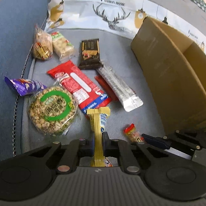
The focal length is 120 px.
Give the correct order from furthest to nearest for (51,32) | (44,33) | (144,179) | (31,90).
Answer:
(51,32) → (44,33) → (31,90) → (144,179)

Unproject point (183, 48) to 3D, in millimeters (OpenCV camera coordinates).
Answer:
(345, -236, 378)

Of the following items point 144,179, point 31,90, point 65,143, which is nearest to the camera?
point 144,179

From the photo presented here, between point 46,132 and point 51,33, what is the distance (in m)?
0.32

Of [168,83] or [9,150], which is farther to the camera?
[168,83]

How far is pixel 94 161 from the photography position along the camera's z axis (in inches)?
4.76

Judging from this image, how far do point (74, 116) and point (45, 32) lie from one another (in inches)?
8.63

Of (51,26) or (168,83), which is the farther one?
(51,26)

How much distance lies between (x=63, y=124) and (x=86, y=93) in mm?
77

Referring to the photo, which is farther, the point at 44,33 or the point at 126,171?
the point at 44,33

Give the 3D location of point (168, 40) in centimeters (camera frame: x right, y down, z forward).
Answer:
(14.6, -13.8, 20.4)

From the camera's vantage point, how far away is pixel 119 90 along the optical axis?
22.1cm

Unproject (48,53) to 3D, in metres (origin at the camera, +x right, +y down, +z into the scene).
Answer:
(-0.125, -0.116, 0.237)

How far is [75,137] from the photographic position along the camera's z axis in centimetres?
18.7

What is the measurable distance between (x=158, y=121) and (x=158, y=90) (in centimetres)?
7.3

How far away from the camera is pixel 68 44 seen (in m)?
0.25

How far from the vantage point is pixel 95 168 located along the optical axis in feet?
0.20

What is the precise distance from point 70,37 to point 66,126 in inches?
10.65

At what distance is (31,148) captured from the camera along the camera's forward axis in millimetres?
158

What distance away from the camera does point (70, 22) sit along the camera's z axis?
1.129 feet

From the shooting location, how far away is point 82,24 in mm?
353

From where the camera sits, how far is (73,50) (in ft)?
0.85

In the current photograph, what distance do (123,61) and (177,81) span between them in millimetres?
163
